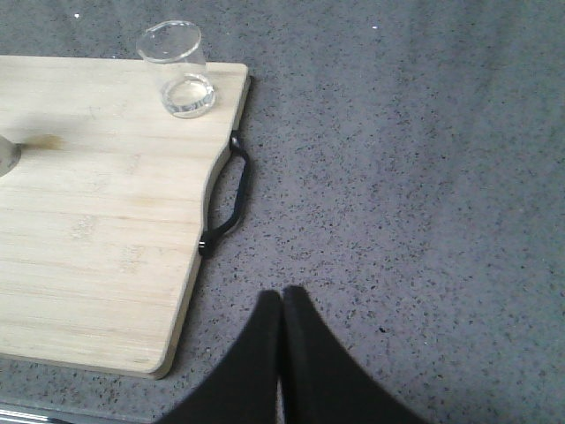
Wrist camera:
camera-to-spot at pixel (79,57) distance (m): 0.424
the spot at pixel (453,70) camera range (m): 0.402
d(the spot at pixel (253,112), the spot at pixel (453,70)) (m): 0.189
distance camera to the spot at pixel (14,244) (m): 0.304
measured distance the spot at pixel (79,57) to the spot at pixel (119,62) (m): 0.043
